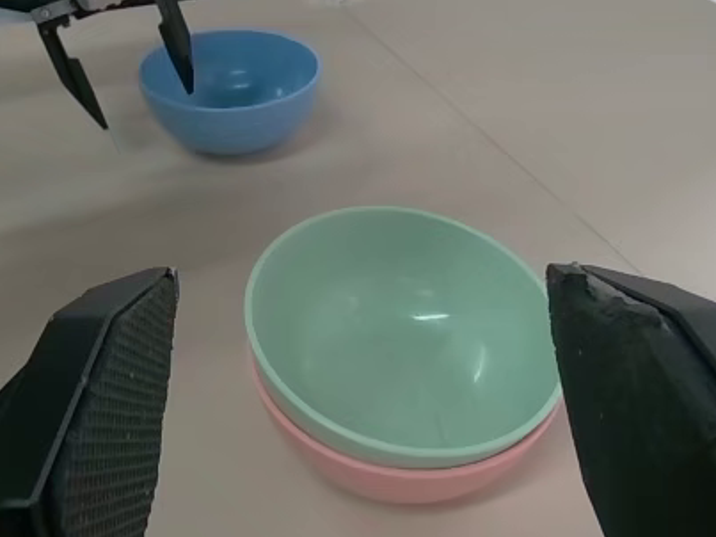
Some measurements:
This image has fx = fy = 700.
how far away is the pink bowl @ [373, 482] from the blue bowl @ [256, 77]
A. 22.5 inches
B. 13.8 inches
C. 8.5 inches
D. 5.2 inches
B. 13.8 inches
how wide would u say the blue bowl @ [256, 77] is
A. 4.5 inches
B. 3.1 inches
A. 4.5 inches
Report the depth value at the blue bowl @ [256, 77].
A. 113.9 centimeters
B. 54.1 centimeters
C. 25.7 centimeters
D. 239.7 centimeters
B. 54.1 centimeters
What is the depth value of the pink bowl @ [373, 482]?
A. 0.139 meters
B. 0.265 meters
B. 0.265 meters
